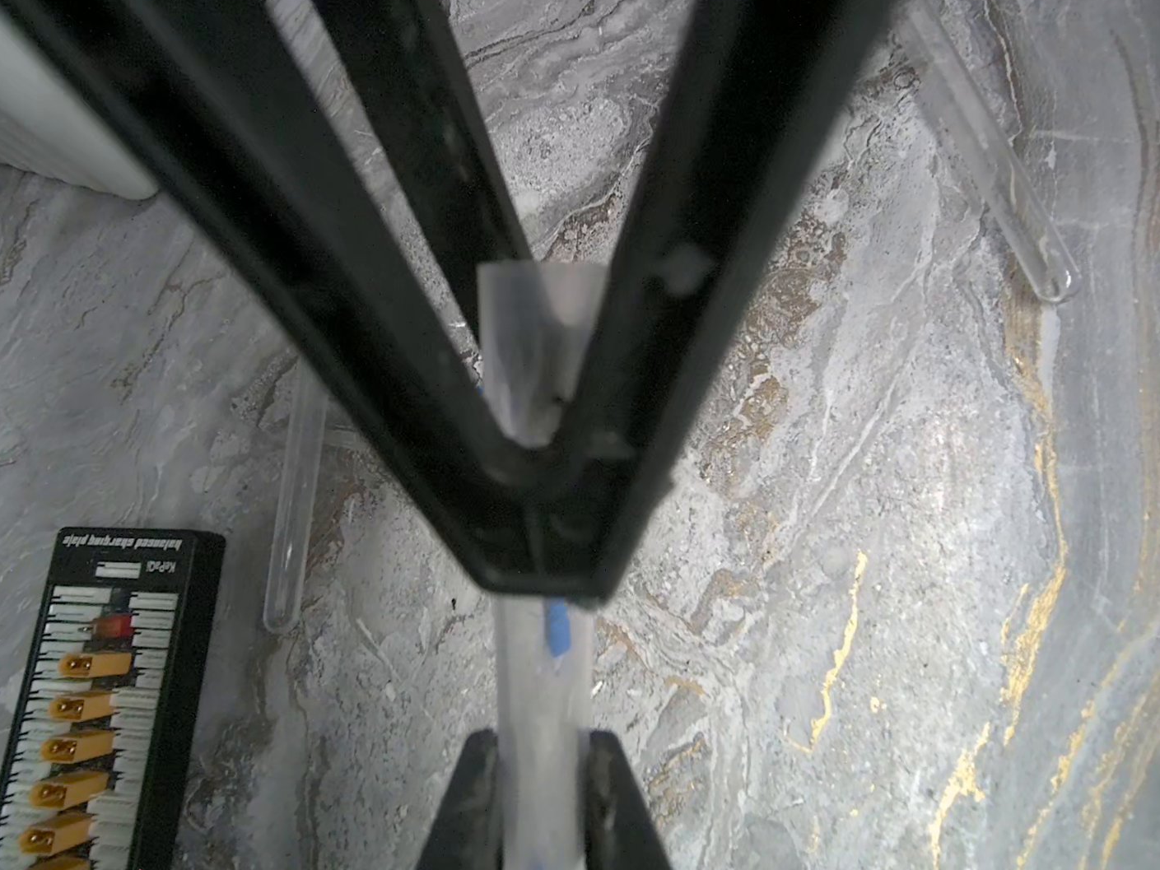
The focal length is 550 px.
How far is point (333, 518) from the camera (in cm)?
23.8
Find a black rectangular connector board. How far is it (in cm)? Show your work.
Location: (78, 846)
Endpoints: (13, 724), (189, 754)
Span in pixels = √((189 - 13)² + (754 - 724)²) = 179 px
Real span ≈ 6.9 cm
Distance = focal length · real span / span in pixels = 550 · 6.9 / 179 = 21.2 cm
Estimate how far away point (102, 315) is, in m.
0.286
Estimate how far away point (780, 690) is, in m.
0.197
